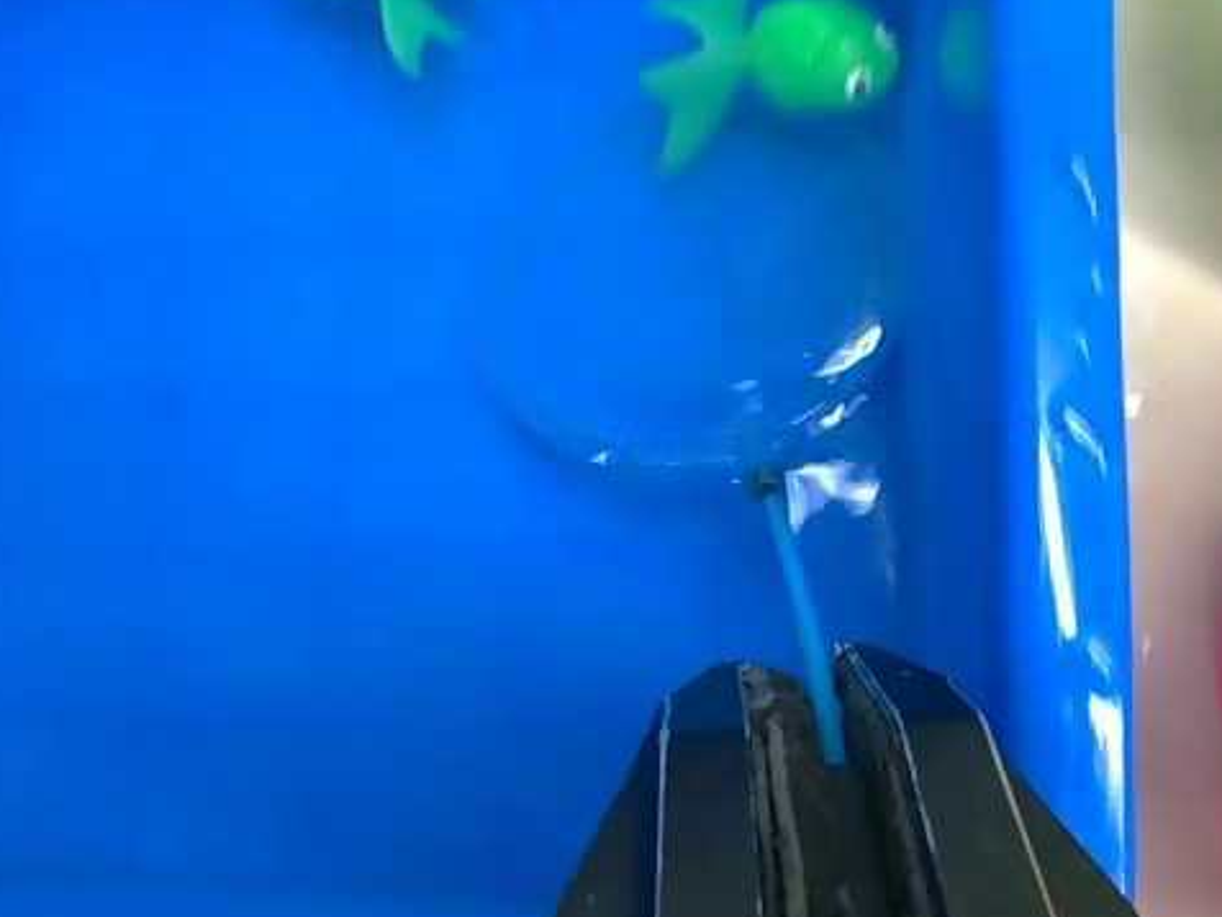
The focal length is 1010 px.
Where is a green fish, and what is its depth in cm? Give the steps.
Location: (802, 47)
Edges: (643, 86), (867, 12)
Size in the image = sqrt((867 - 643)^2 + (86 - 12)^2) = 236 px
Actual size: about 3.6 cm
Distance = focal length * actual size / size in the image = 1010 * 3.6 / 236 = 15.4 cm
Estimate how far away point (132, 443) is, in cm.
16.4
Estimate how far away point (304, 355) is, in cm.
16.2
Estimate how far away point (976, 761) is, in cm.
6.9
